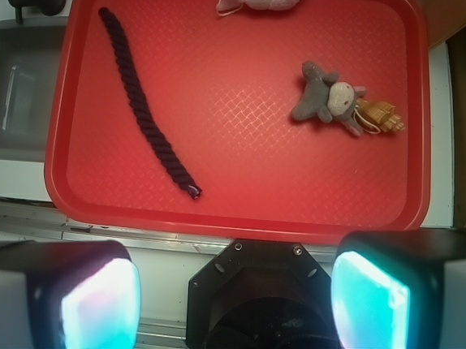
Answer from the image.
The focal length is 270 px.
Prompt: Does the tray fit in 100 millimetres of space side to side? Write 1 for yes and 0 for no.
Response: 0

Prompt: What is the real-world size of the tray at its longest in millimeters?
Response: 418 millimetres

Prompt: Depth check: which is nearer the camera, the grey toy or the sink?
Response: the grey toy

